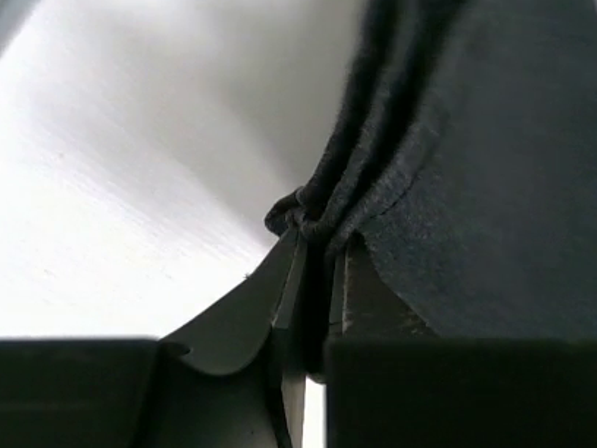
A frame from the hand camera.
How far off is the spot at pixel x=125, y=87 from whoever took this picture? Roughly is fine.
27 centimeters
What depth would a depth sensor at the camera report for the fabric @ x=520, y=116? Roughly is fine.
26 centimeters
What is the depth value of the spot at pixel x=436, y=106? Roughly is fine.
26 centimeters
